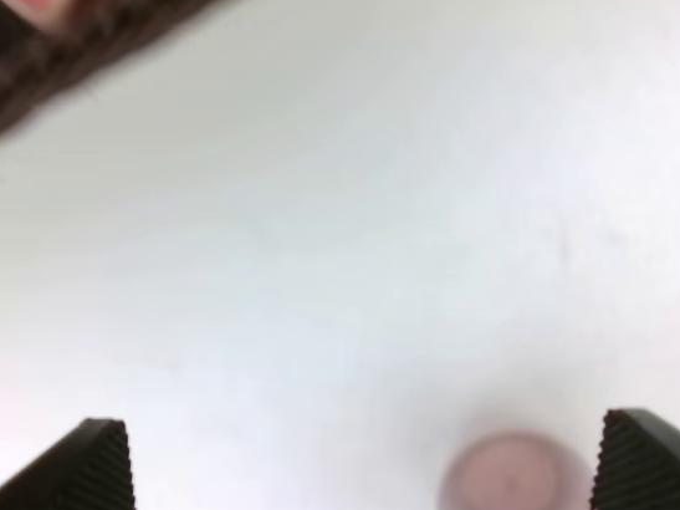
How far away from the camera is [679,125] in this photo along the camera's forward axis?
0.272 m

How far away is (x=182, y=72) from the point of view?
275 mm

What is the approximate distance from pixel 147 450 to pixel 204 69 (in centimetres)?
15.6

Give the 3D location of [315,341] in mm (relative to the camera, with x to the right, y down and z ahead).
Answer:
(-10, 34, 298)

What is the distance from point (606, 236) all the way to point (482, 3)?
9.7cm

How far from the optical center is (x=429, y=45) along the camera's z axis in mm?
269

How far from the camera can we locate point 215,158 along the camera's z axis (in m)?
0.282

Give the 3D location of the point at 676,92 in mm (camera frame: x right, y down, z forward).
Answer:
(120, -58, 270)

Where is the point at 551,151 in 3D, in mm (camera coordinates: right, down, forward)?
(77, -38, 276)

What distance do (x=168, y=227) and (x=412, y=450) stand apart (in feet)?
0.436

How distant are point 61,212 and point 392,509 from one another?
17.9 cm

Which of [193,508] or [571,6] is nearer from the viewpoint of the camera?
[571,6]

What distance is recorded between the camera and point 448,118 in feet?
0.901

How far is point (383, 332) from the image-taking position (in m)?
0.296

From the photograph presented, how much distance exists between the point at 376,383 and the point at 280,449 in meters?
0.049

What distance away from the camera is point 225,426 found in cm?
30.9

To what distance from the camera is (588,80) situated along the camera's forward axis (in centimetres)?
27.0

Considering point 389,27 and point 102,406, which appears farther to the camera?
point 102,406

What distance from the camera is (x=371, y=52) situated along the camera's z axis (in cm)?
27.0

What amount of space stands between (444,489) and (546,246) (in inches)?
4.30
